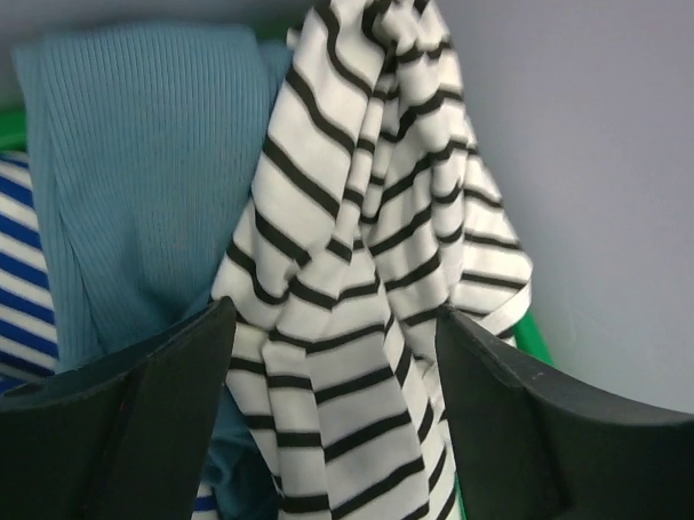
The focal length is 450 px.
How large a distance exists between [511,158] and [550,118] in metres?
0.027

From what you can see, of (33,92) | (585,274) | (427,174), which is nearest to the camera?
(33,92)

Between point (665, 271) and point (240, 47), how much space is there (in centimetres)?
17.8

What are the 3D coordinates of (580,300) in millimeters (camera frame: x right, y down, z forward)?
(112, 19, 212)

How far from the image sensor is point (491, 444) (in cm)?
9.0

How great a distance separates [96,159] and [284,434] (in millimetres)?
99

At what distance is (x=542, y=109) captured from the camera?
19.2 centimetres

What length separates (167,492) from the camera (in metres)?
0.099

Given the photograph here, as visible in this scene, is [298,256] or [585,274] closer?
[298,256]

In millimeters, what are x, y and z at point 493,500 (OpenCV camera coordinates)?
(29, 48, 89)

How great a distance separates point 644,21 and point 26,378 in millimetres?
223

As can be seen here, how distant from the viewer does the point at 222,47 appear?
0.409ft

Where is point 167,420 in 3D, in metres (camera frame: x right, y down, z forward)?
(-0.039, 0.035, 0.098)

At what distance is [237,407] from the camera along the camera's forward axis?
0.481 ft

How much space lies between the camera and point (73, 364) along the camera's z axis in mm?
124

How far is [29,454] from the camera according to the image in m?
0.057

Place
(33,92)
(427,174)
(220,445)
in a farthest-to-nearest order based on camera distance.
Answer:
1. (427,174)
2. (220,445)
3. (33,92)

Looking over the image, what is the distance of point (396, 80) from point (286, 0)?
4.8 cm

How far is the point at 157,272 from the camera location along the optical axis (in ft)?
0.425

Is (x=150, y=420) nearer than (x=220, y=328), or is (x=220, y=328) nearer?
(x=150, y=420)

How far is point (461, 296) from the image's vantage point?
202 mm

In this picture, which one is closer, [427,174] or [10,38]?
[10,38]

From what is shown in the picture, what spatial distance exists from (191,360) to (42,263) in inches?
2.13
